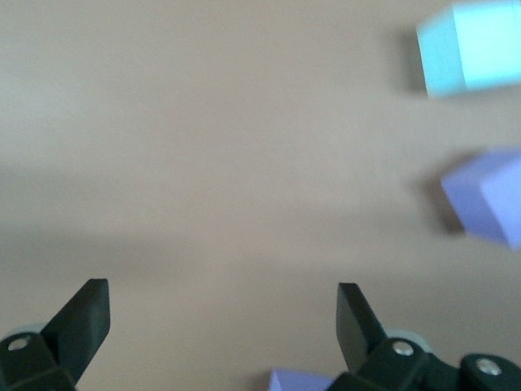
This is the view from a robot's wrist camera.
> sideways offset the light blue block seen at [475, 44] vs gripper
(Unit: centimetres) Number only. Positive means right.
+19.0
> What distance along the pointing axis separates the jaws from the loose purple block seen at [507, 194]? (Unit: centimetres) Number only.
14.3
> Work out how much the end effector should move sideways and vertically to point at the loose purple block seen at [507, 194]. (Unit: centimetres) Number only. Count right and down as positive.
(+21.6, -1.9)
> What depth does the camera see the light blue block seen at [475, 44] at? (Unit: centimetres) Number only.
30.4
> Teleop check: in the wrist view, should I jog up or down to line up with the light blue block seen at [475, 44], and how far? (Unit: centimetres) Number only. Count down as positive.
-13.7
